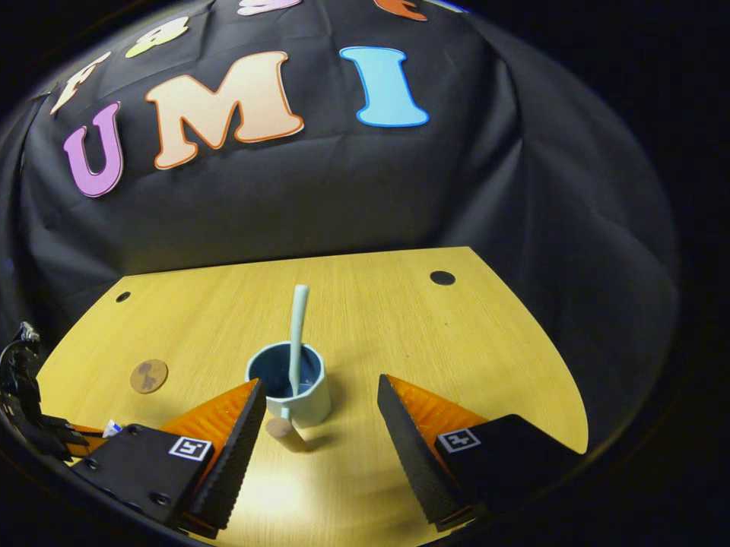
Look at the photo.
(1) In this picture, how far from the camera is the spot at pixel (363, 303)? Tell me briefly.
Solution: Depth: 0.45 m.
(2) How far away from the viewer does the desktop at (477, 357) sit? Answer in a sentence.
Solution: It's about 0.33 m away.
(3) Measure the coaster at (148, 375) to the toothbrush at (296, 327), straight line. Tell me briefly.
Solution: Best guess: 0.32 m.
(4) If I'm looking through this camera, how far away is the toothbrush at (296, 327)? Answer in a sentence.
Solution: The toothbrush at (296, 327) sits about 0.23 m away.
(5) quick q: the coaster at (148, 375) farther from cam than the cup at (311, 406)?
Solution: yes
(6) How distant is the cup at (311, 406) from the desktop at (477, 357)? Tell me briefly.
Solution: Close to 0.26 m.
